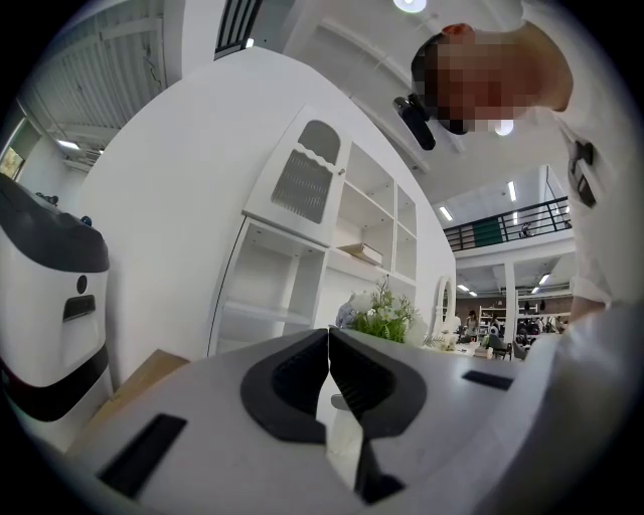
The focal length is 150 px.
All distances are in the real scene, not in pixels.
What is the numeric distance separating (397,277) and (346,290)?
1.004 ft

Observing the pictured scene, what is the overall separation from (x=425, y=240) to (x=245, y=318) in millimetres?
1830

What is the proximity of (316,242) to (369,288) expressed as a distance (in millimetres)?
651

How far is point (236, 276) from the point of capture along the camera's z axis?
58.5 centimetres

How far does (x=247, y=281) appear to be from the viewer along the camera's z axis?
60.3cm

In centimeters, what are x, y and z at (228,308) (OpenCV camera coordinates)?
(-25.0, 13.3, 35.0)

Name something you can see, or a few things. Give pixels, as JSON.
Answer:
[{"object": "flowers", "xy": [381, 314]}]

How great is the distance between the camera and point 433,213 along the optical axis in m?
1.89

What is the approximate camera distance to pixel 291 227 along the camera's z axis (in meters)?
0.45

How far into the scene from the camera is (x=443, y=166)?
3.79 meters

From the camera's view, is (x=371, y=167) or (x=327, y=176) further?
(x=371, y=167)

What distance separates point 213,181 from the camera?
0.58 meters

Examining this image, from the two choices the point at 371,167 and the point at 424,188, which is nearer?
the point at 371,167

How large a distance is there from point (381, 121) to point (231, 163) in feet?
16.43

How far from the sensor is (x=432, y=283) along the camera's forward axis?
151.8 cm

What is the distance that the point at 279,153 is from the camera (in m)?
0.45

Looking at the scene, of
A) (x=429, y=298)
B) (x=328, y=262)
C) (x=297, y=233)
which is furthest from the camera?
(x=429, y=298)

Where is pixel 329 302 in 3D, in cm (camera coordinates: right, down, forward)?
(2.9, 25.0, 82.8)
